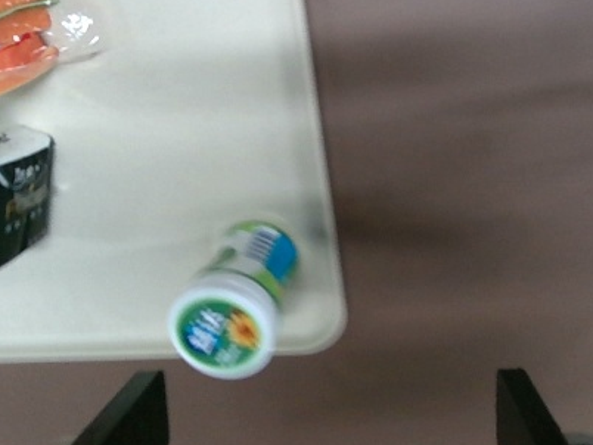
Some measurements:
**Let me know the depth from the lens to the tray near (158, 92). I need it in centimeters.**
33.7

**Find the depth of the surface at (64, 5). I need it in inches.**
12.8

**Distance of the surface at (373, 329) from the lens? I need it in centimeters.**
38.2

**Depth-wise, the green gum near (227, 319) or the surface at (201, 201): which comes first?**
green gum near (227, 319)

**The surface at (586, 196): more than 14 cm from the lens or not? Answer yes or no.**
Yes

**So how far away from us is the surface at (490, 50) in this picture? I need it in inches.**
11.4

